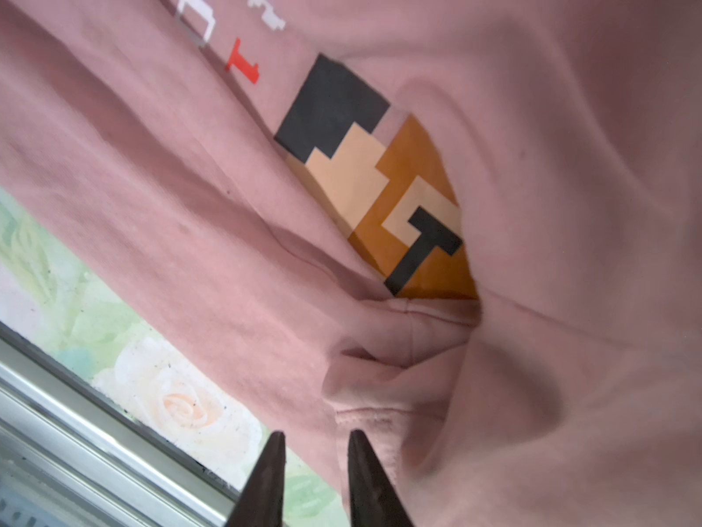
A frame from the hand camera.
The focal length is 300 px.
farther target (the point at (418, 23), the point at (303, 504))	the point at (303, 504)
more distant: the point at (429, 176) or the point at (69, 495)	the point at (69, 495)
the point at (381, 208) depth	11.0 centimetres
